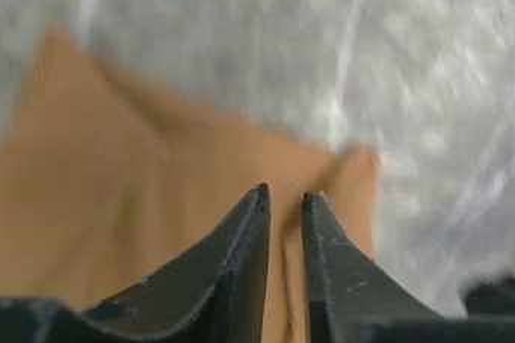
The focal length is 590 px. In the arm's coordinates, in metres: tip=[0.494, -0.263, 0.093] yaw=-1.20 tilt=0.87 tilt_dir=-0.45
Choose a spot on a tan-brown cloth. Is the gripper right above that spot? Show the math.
Tan-brown cloth: at (115, 189)
Going straight down, the gripper lands at: (157, 133)
Gap right in the image ~ -0.017 m
Gap up in the image ~ -0.016 m
Image right, in the arm's axes = (cos(yaw), sin(yaw)) = (cos(-1.20), sin(-1.20)) = (0.362, -0.932)
Image up, in the arm's axes = (-sin(yaw), cos(yaw)) = (0.932, 0.362)
Move = gap right * image right + gap up * image up = -0.017 * (0.362, -0.932) + (-0.016) * (0.932, 0.362) = (-0.021, 0.010) m
New position = tip + move = (0.494, -0.263) + (-0.021, 0.010) = (0.473, -0.253) m
Distance to move = sqrt((-0.021)**2 + 0.010**2) = 0.023 m
Lined up (within 0.02 m)? 0.023 >= 0.02, so no
